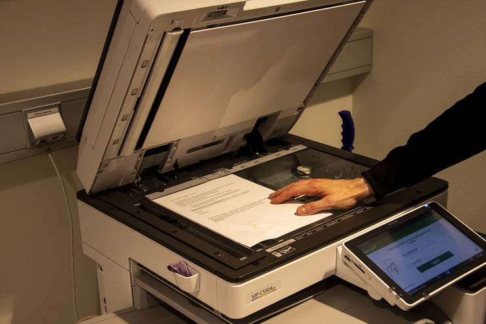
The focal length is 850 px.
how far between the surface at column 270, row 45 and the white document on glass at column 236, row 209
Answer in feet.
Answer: 0.9
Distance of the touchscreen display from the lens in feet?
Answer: 4.3
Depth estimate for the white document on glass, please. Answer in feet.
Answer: 4.6
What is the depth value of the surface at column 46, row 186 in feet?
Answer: 5.3
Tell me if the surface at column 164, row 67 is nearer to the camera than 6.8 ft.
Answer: Yes.
